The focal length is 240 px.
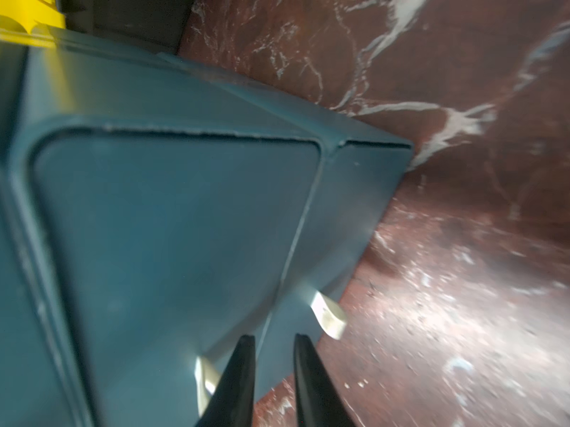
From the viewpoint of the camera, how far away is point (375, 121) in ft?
0.484

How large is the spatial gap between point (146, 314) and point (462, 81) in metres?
0.155

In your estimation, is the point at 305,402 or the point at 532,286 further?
the point at 532,286

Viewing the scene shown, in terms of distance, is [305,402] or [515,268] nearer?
[305,402]

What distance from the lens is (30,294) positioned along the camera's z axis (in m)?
0.043

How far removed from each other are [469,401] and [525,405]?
2.4 centimetres

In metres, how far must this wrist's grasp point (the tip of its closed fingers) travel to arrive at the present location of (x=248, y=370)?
0.020

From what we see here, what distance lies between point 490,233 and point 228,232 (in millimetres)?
121

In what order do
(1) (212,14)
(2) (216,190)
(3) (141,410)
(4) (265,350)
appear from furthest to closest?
(1) (212,14)
(4) (265,350)
(3) (141,410)
(2) (216,190)

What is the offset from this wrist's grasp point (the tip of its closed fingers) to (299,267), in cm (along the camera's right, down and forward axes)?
(1.1, -2.6, 1.6)

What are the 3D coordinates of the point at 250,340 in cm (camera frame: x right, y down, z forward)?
(-1.3, 4.4, 9.0)

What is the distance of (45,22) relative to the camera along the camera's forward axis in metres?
0.235

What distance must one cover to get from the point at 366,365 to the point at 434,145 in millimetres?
147

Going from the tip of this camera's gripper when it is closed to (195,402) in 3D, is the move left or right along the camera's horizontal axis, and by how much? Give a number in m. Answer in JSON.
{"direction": "left", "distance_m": 0.037}

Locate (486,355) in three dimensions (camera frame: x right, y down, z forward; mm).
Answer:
(100, 66, 126)

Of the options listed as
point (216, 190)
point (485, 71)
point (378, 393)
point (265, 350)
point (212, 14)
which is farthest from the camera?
point (212, 14)

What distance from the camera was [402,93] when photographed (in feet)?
0.440

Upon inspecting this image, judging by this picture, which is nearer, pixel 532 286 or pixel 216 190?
pixel 216 190

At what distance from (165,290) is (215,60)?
277 millimetres

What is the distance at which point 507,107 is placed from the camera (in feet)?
0.348

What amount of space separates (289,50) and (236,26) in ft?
0.280

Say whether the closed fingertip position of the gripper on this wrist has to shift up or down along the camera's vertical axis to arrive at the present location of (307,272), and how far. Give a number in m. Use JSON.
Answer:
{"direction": "up", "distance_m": 0.022}

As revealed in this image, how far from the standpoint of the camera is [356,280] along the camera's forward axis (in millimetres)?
174

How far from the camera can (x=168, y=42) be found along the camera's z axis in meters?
0.317

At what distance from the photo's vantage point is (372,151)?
0.334 ft

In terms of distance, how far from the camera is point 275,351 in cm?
14.6

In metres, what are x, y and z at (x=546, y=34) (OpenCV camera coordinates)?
(0.099, -0.063, 0.095)
